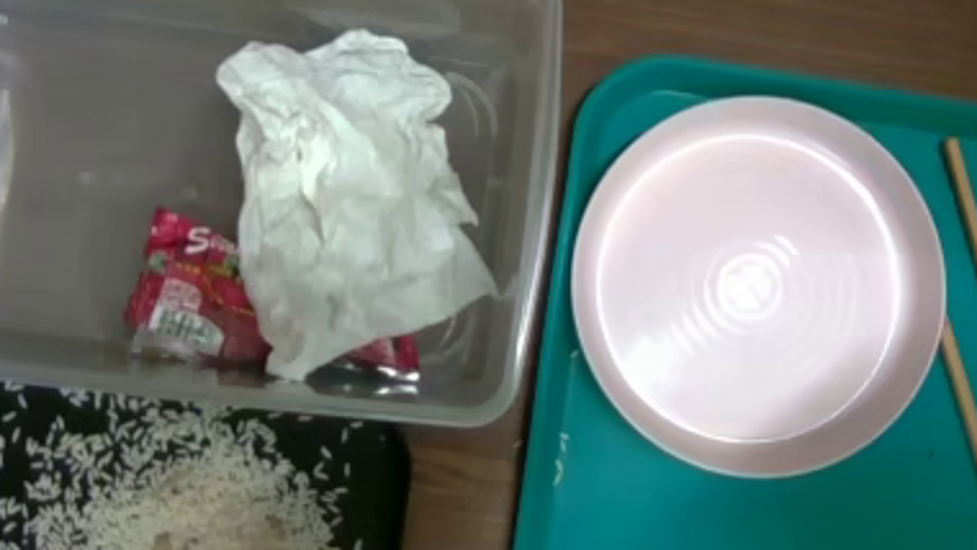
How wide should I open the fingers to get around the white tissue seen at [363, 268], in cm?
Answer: about 9.7 cm
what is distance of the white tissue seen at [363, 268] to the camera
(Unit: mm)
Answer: about 376 mm
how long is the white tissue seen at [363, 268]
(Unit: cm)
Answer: about 13.7 cm
